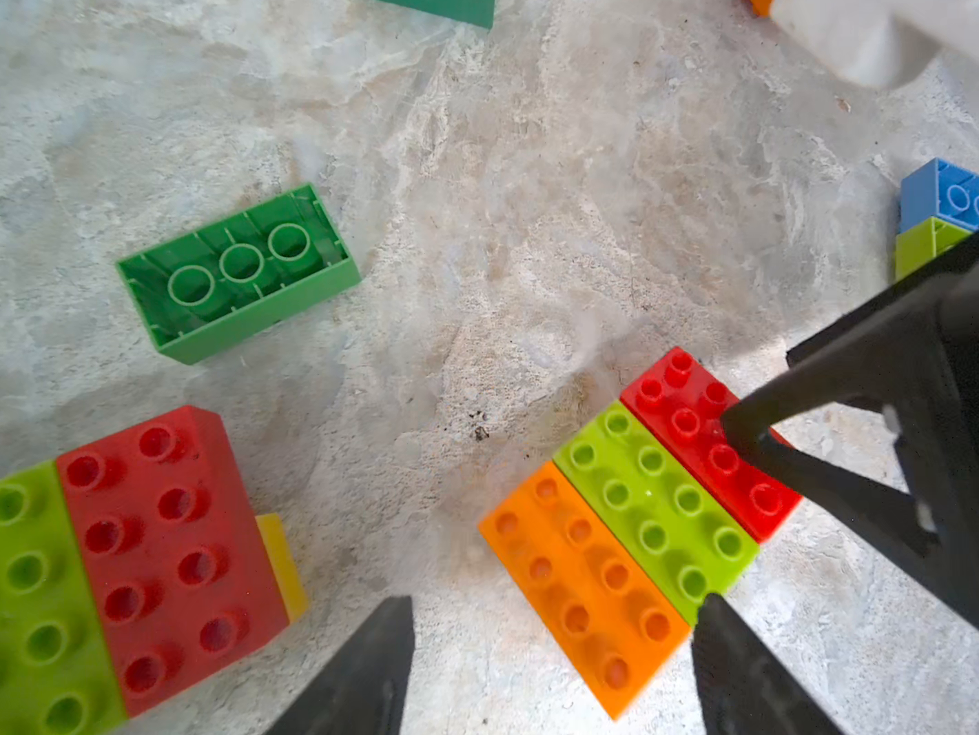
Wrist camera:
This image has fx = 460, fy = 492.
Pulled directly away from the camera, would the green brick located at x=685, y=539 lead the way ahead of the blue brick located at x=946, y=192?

no

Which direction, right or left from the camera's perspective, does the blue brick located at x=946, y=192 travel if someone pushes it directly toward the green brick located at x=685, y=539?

left

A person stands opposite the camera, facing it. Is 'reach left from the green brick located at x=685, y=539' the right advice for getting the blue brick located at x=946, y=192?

yes

